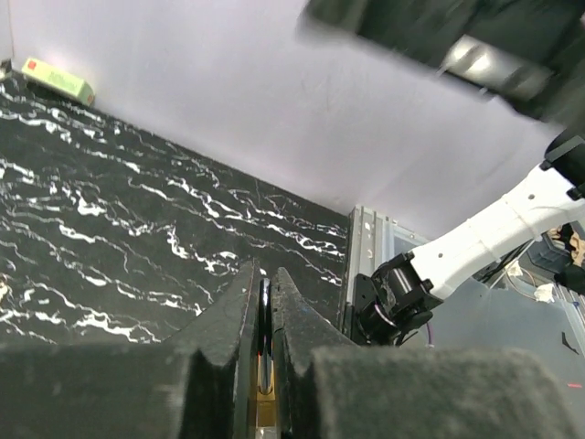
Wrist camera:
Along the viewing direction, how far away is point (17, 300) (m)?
0.444
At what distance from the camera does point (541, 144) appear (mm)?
694
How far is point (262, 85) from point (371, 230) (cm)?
34.9
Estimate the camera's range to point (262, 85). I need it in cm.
69.8
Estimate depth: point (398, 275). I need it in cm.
53.1
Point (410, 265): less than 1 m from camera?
Yes.
